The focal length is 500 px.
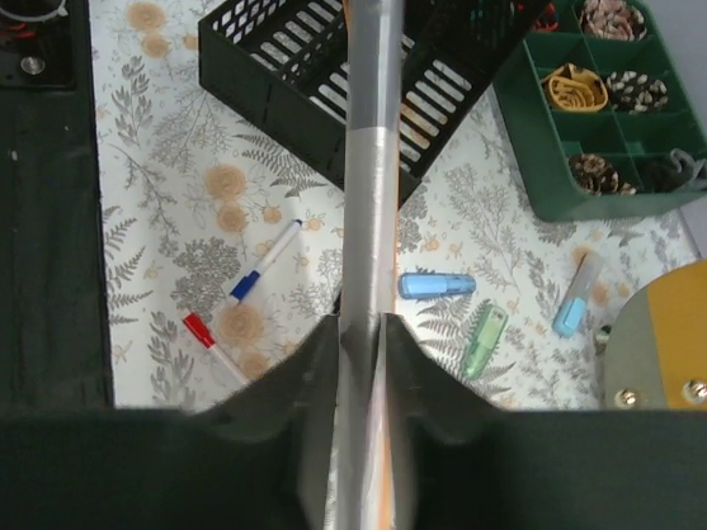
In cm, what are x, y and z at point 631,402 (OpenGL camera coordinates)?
(26.7, -13.2, -46.9)

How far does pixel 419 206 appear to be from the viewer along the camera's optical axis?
55.6 centimetres

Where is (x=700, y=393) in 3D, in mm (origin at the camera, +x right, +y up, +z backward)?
(284, -106, -398)

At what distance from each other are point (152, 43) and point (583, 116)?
1.636ft

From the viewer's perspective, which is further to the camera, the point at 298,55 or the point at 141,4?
the point at 141,4

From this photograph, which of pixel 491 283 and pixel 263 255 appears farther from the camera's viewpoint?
pixel 491 283

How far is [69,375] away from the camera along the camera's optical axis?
1.345ft

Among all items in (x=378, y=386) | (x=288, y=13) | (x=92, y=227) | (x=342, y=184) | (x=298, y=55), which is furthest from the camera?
(x=288, y=13)

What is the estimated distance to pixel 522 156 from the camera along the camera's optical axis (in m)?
0.604

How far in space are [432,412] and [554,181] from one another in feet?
1.738

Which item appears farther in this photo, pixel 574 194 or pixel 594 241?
pixel 594 241

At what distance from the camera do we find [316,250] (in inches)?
19.89

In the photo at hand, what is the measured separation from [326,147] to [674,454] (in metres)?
0.481

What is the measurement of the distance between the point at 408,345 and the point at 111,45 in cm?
54.5

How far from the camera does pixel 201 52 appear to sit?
0.486 m

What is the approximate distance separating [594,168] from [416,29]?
0.926ft

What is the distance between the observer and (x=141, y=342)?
433mm

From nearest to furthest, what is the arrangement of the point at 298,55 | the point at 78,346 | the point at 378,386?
1. the point at 378,386
2. the point at 78,346
3. the point at 298,55

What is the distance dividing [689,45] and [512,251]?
0.396 m

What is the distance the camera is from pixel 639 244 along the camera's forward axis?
62.8cm

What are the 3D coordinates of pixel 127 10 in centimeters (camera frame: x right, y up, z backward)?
(-24.5, 27.5, -53.9)

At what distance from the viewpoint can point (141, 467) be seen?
0.104 feet

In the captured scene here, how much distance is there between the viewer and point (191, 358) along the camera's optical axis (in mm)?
439
